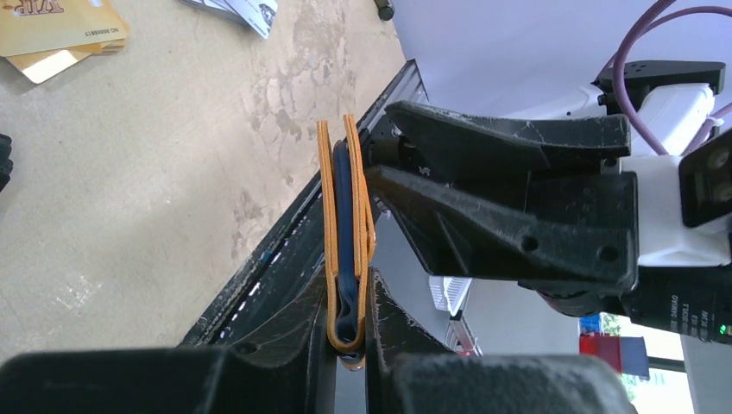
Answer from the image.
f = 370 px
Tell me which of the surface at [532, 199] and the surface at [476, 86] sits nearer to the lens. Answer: The surface at [532, 199].
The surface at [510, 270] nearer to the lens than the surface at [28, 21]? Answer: Yes.
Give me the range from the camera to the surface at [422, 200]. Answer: 176 mm.
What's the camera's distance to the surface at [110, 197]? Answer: 295 mm.
